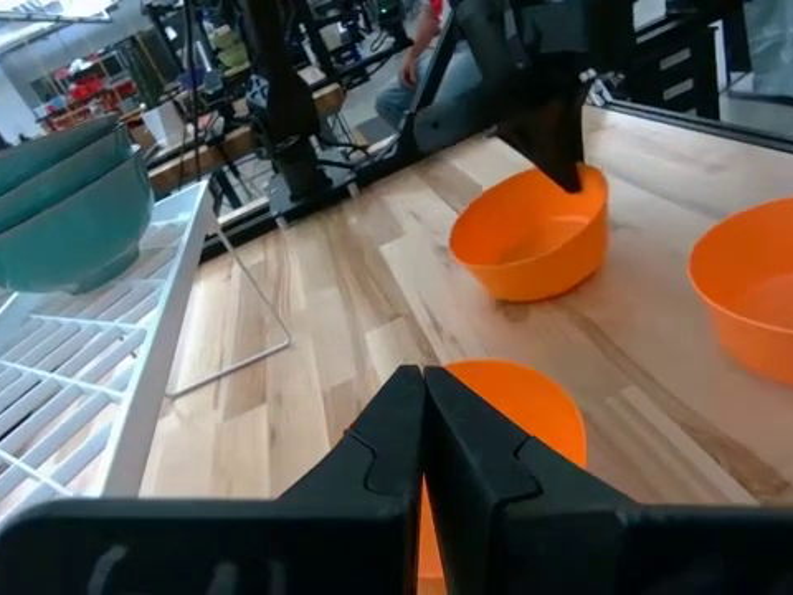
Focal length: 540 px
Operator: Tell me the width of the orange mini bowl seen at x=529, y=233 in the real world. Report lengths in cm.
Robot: 11.6
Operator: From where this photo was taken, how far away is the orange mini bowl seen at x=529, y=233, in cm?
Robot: 44.6
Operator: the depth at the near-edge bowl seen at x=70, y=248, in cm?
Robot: 27.2
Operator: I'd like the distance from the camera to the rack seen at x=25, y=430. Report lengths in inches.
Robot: 7.7
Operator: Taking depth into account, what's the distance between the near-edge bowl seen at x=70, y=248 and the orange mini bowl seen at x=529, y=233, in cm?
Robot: 33.3
